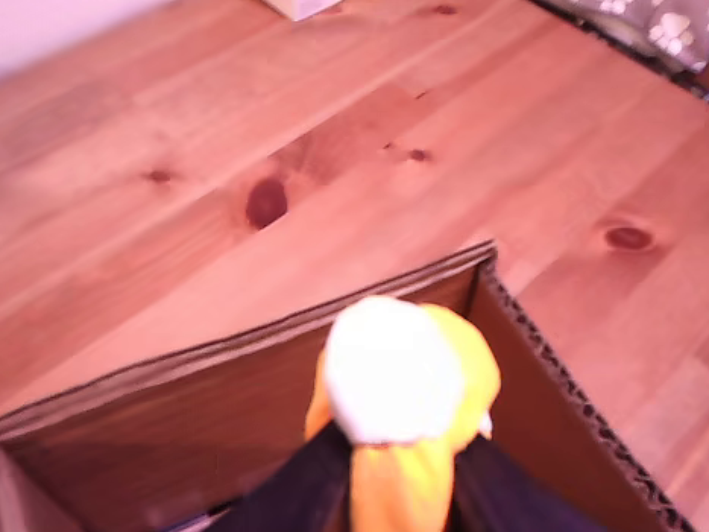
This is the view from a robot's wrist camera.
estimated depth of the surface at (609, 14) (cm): 56
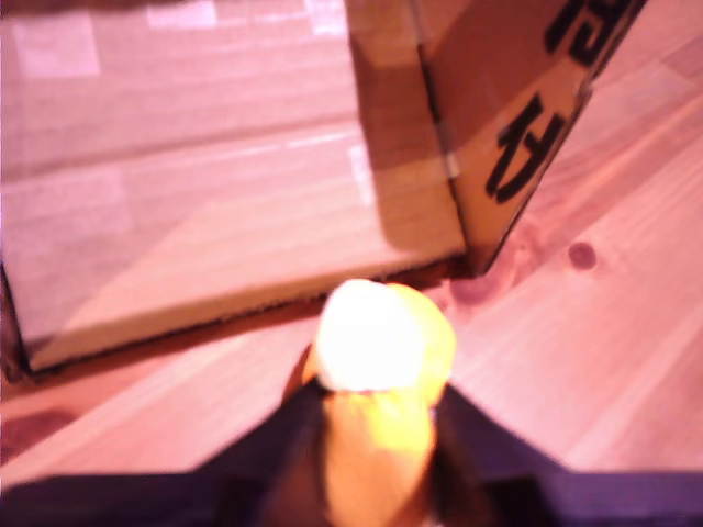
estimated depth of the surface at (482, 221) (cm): 16
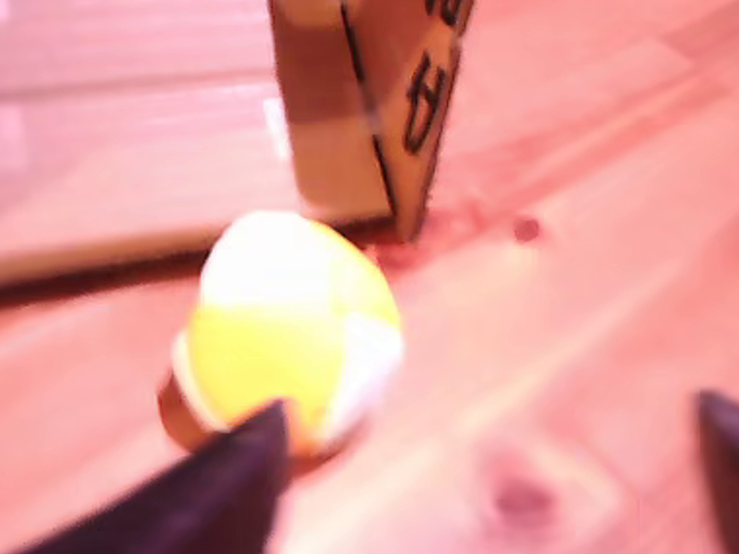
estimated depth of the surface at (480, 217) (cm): 30
